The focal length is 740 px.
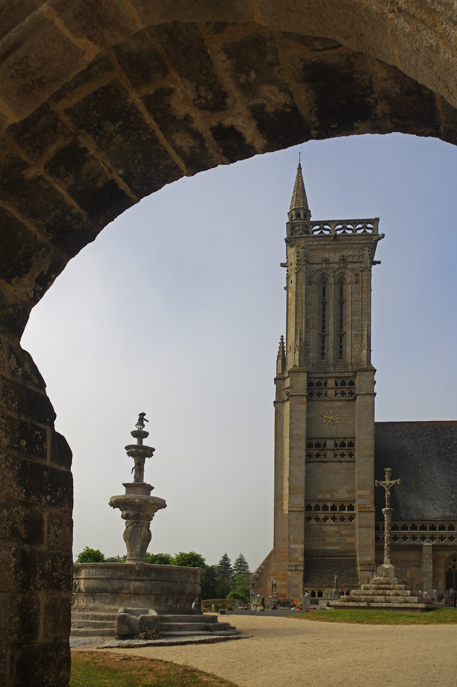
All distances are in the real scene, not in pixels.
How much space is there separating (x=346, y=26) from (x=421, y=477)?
4915cm

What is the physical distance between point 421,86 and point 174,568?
1616 centimetres

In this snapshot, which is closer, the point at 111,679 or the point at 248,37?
the point at 248,37

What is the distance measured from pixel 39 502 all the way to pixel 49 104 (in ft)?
7.81

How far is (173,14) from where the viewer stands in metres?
3.14

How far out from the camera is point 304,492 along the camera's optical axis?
45.7 m

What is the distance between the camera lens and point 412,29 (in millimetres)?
2541

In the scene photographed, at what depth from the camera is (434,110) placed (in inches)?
136

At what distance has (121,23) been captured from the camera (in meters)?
3.18

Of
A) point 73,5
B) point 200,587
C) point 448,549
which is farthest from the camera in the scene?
point 448,549

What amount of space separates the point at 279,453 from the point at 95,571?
103 feet

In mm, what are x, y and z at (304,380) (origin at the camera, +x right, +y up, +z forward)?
(4965, -2395, 47875)

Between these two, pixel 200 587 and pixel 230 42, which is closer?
pixel 230 42

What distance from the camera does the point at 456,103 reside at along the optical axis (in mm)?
2559

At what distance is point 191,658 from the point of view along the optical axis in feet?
40.5

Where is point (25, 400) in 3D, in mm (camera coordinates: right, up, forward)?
(-1292, -364, 4680)

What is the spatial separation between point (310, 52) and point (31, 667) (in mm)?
3714

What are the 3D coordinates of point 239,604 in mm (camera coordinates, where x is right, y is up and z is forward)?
(658, -15244, 42906)

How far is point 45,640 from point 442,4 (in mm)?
3997

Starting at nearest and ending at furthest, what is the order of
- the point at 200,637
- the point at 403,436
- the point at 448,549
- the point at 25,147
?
the point at 25,147
the point at 200,637
the point at 448,549
the point at 403,436

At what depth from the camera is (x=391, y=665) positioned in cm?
1140

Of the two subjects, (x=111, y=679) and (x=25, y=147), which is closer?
(x=25, y=147)

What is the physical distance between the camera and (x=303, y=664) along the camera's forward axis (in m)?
11.7
